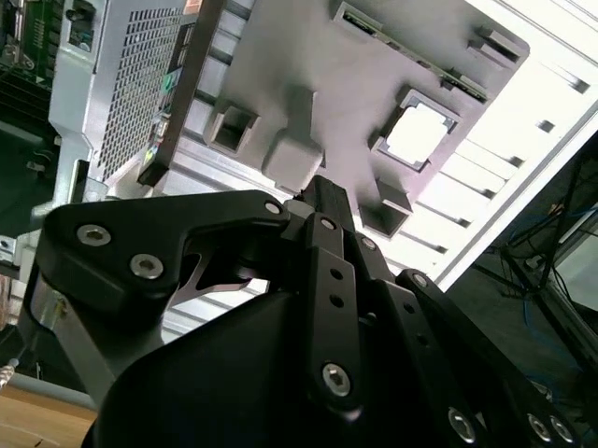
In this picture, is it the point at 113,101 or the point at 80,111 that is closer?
the point at 80,111

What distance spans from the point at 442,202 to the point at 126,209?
360mm

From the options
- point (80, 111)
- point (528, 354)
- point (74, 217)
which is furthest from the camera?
point (528, 354)

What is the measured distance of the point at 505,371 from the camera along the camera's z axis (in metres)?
0.090

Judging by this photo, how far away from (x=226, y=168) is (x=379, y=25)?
0.192 meters

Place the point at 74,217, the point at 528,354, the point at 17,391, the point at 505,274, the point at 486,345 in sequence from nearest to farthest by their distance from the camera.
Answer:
the point at 74,217
the point at 486,345
the point at 17,391
the point at 505,274
the point at 528,354

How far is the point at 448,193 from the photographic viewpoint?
383 millimetres

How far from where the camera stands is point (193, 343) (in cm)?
6.5

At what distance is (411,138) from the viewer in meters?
0.331

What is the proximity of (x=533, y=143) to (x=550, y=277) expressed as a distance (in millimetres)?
924

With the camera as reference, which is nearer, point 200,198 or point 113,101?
point 200,198

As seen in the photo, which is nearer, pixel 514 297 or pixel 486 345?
pixel 486 345

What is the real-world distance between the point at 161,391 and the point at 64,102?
172mm

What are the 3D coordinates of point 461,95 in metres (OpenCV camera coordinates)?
(0.135, -0.104, 0.303)

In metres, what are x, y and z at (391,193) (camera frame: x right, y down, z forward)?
(0.091, -0.028, 0.359)

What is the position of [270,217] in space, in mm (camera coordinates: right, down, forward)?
(-8, -1, 108)

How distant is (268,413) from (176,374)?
0.016 m

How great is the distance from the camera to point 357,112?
336 mm

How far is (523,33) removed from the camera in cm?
30.2

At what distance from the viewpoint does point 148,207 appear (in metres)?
0.088

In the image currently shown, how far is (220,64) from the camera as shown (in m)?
0.325

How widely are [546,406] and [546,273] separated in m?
1.207

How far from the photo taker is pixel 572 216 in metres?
1.127
